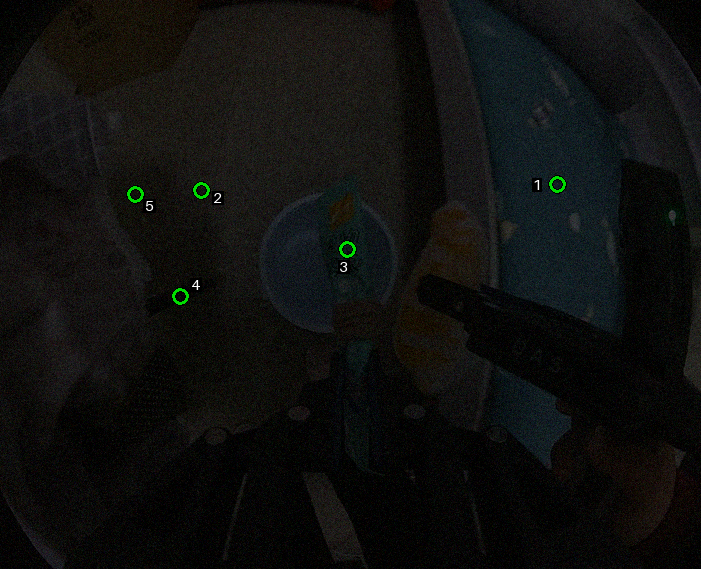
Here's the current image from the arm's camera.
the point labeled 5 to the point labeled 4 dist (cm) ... 43.5
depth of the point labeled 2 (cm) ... 61.2
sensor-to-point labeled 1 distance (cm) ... 37.7
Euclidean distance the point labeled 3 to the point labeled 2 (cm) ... 68.7
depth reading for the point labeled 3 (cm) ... 12.5
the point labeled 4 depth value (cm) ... 44.4
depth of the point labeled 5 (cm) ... 55.5
